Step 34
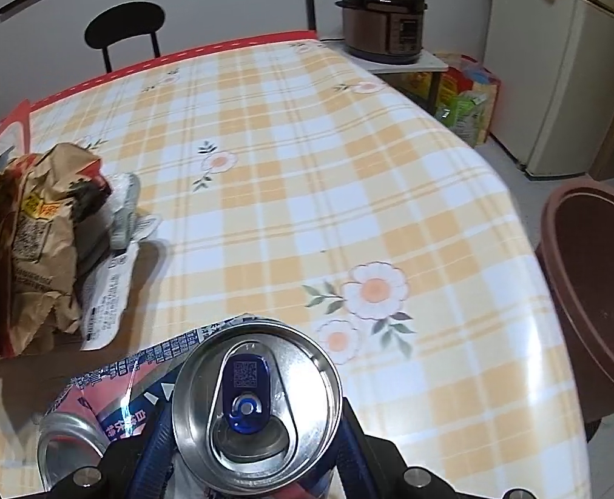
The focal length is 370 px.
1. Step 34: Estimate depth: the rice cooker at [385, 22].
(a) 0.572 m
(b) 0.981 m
b
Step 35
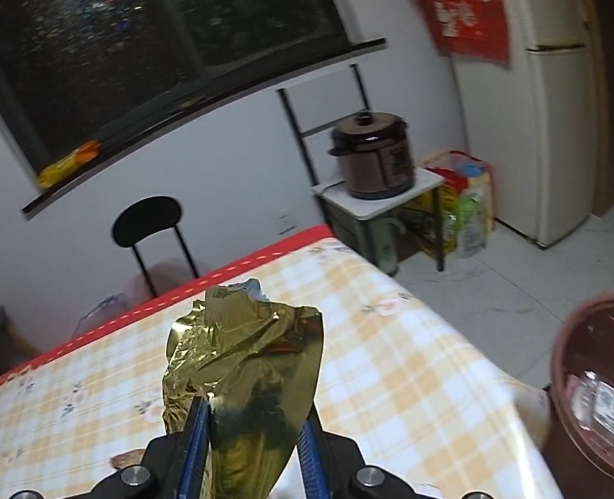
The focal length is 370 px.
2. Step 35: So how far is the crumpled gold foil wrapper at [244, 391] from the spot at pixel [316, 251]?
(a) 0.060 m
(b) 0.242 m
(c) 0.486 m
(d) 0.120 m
c
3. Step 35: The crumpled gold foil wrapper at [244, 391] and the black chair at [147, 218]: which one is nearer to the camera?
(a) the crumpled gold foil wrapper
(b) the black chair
a
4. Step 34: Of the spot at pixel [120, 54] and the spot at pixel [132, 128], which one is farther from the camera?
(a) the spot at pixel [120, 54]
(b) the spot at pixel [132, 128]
a
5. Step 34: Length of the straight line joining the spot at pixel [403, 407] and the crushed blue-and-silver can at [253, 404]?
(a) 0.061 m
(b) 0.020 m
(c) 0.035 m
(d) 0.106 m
d
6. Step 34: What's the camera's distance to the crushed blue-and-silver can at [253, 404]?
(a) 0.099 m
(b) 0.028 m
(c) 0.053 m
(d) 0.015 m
a
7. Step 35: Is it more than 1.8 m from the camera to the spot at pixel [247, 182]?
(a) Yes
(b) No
b
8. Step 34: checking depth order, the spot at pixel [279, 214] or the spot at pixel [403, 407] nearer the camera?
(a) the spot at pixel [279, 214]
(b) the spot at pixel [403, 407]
b
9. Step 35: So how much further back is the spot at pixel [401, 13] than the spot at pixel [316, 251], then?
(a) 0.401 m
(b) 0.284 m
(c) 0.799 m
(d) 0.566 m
c
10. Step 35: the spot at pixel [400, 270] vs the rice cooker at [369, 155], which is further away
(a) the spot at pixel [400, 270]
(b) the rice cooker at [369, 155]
a
